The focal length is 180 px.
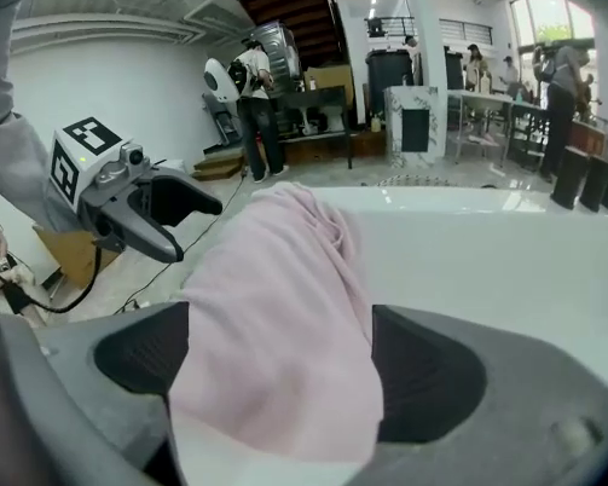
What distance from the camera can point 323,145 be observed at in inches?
85.49

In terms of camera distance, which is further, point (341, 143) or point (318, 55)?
point (318, 55)

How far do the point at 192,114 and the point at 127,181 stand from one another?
3635 mm

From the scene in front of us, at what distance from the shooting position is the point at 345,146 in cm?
214.6

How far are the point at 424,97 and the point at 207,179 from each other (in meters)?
2.896

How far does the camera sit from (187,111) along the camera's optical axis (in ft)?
7.529

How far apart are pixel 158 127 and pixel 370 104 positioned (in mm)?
3098

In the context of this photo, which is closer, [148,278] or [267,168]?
[148,278]

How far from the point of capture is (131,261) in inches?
43.64

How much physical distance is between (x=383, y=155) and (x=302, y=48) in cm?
273.8

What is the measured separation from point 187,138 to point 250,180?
173.3cm

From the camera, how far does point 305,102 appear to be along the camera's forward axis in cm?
151.2

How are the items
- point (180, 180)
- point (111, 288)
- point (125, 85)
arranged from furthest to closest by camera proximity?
point (125, 85)
point (111, 288)
point (180, 180)

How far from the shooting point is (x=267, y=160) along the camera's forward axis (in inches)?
74.96

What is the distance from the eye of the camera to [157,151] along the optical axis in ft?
6.441

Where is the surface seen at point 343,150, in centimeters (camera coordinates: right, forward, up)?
(54.3, 217.6, 117.2)

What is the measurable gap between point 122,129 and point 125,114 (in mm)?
238

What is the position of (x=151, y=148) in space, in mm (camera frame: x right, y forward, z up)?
(-2171, 1857, 1328)

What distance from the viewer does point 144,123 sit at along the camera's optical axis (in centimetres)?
164.4

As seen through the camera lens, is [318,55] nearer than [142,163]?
No

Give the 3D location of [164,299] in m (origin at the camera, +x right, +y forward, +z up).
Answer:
(-0.780, 0.867, -0.351)

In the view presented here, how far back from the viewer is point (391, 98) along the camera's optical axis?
1356mm

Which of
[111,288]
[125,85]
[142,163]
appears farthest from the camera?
[125,85]
